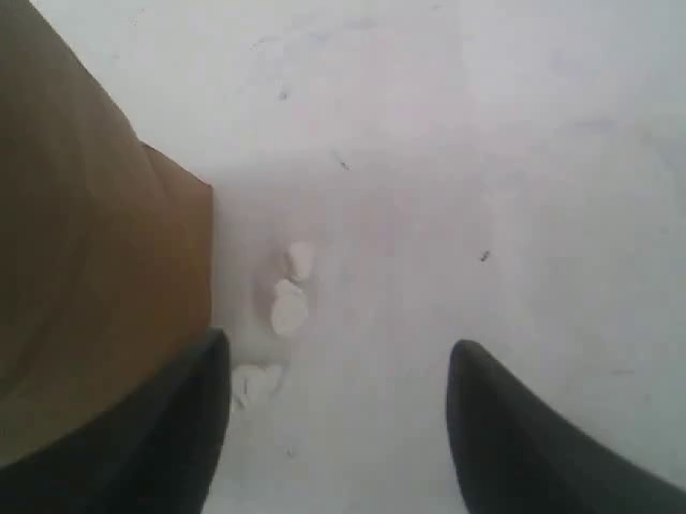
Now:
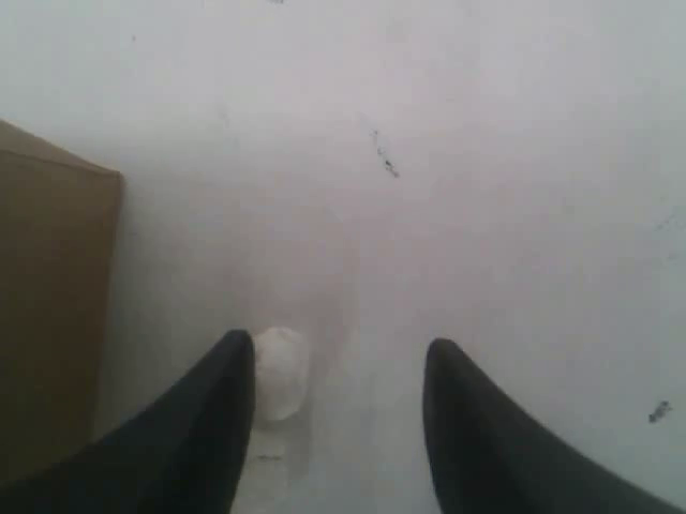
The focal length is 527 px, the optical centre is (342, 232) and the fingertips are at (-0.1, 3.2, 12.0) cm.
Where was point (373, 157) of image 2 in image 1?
[336, 162]
